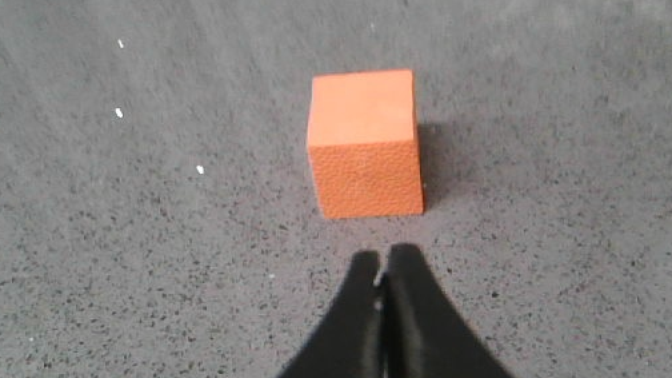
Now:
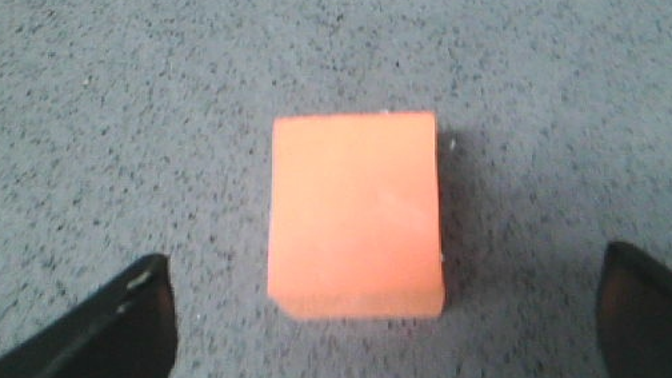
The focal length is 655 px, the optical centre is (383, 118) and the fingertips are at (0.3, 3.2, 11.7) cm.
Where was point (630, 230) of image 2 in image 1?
[555, 165]
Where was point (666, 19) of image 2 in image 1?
[577, 64]
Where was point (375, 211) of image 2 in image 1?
[374, 110]
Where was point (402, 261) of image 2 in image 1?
[389, 129]
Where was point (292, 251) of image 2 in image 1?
[322, 128]
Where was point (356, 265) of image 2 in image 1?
[361, 130]
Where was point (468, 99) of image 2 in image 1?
[444, 107]
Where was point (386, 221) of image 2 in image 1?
[380, 113]
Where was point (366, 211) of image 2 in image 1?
[368, 109]
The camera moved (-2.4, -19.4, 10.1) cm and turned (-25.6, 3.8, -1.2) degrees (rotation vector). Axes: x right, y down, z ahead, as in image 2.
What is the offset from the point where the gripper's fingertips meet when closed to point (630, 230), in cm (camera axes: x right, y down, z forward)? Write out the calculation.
Match in image 1: (555, 165)
Lens distortion: small
Without the rotation = (555, 165) rotated by (25.6, -3.8, 1.2) degrees = (521, -135)
Disparity in y = -135 - 230 = -365 px
Pixels from centre = -135 - 118 = -253 px
Depth = (focal length * move down - pixels from centre * move ahead) / disparity = (655 * (-19.4) - (-253) * 10.1) / (-365) = (-12707 - (-2555.3)) / (-365) = -10151.7 / (-365) = 27.8 cm
Right of the camera: about 10.3 cm
Down from the camera: about 4.7 cm
Offset = (right, down, depth) - fingertips = (10.3, 4.7, 27.8) - (0.3, 3.2, 11.7) = (10.0, 1.5, 16.1) cm
If I closed now, would that point be between the fingertips? no
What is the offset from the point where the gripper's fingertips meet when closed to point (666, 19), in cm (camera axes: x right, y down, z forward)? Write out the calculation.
Match in image 1: (577, 64)
Lens distortion: small
Without the rotation = (577, 64) rotated by (25.6, -3.8, 1.2) degrees = (560, -256)
Disparity in y = -256 - 19 = -275 px
Pixels from centre = -256 - 118 = -374 px
Depth = (focal length * move down - pixels from centre * move ahead) / disparity = (655 * (-19.4) - (-374) * 10.1) / (-275) = (-12707 - (-3777.4)) / (-275) = -8929.6 / (-275) = 32.5 cm
Right of the camera: about 13.8 cm
Down from the camera: about -4.8 cm
Offset = (right, down, depth) - fingertips = (13.8, -4.8, 32.5) - (0.3, 3.2, 11.7) = (13.5, -8.0, 20.8) cm
If I closed now, would that point be between the fingertips? no
